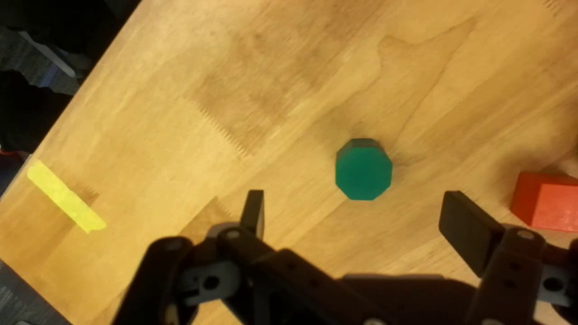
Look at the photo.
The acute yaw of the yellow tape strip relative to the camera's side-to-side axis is 44°.
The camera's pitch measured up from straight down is 17°.
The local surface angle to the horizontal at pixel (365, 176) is 2°.
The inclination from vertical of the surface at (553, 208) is 87°.
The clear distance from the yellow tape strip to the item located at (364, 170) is 0.230 m.
